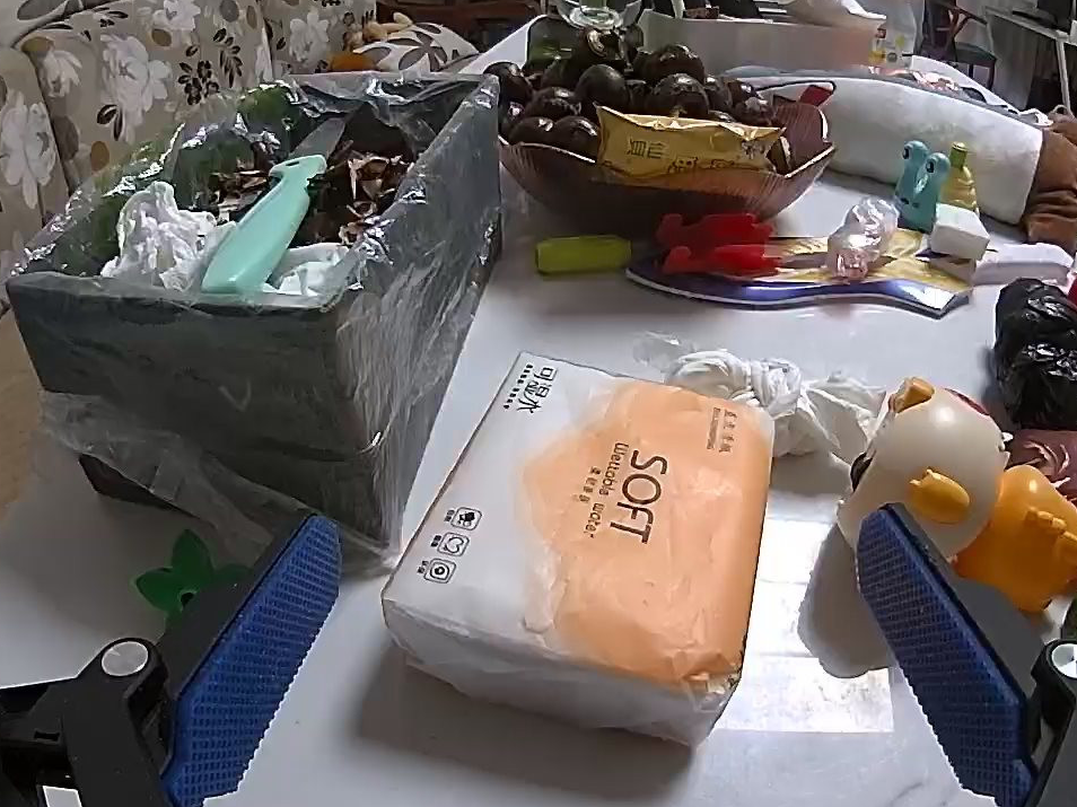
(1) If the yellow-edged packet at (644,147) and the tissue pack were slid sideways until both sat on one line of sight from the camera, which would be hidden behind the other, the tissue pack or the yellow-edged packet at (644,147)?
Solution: the yellow-edged packet
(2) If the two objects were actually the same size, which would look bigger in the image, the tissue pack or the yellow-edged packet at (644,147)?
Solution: the tissue pack
